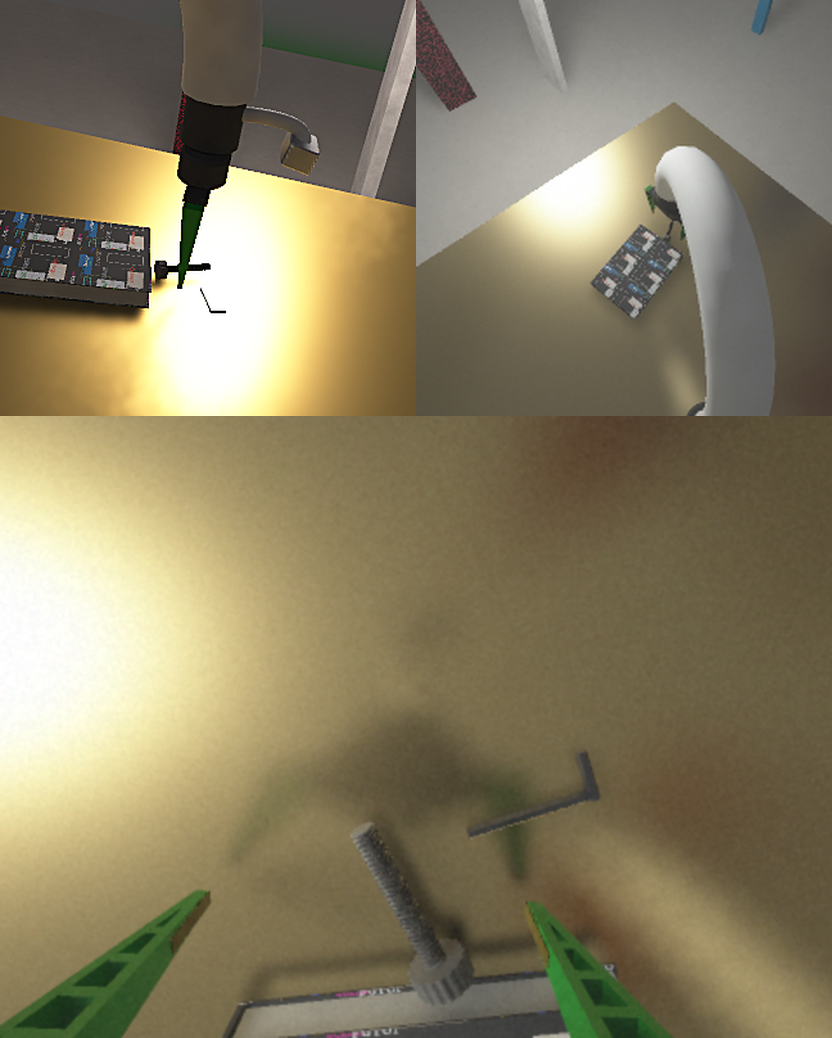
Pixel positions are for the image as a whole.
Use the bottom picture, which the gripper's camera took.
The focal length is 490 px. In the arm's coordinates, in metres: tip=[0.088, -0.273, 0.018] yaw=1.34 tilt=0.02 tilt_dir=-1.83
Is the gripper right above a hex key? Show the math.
Hex key: pixel (546, 807)
Spot straight below the gripper: (371, 885)
Gap right in the image ≈ 0.053 m
Gap up in the image ≈ 0.030 m
Image right, in the arm's axes = (cos(yaw), sin(yaw)) = (cos(1.34), sin(1.34)) = (0.229, 0.973)
Image up, in the arm's axes = (-sin(yaw), cos(yaw)) = (-0.973, 0.229)
Move = gap right * image right + gap up * image up = 0.053 * (0.229, 0.973) + 0.030 * (-0.973, 0.229) = (-0.017, 0.058) m
New position = tip + move = (0.088, -0.273) + (-0.017, 0.058) = (0.071, -0.215) m
Distance to move = sqrt((-0.017)^2 + 0.058^2) = 0.060 m
Lined up (within 0.02 m)? 0.060 >= 0.02, so no
